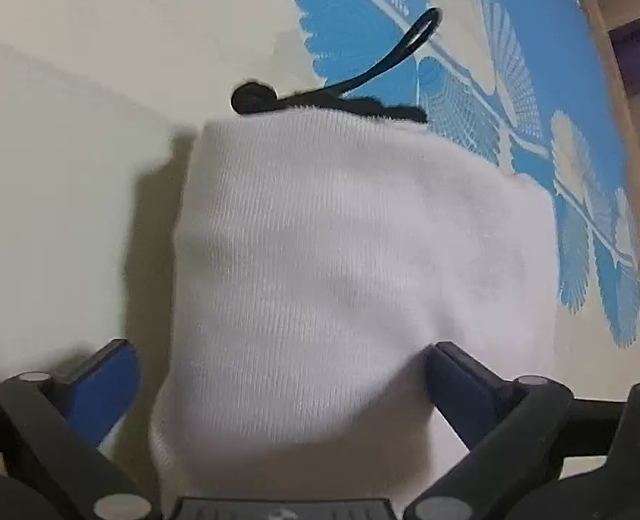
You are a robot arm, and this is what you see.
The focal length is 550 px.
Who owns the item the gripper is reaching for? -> The photo can't tell us that.
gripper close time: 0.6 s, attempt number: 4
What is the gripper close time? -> 0.6 s
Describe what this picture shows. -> A folded piece of white ribbed fabric with a black looped tag sits between dark gripper fingers, on a pale surface with a blue leaf pattern.
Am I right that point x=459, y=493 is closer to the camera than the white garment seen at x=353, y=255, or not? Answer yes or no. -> yes
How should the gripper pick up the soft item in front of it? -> Pinch the fabric gently from both sides.
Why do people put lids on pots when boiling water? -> To trap heat so it boils faster.
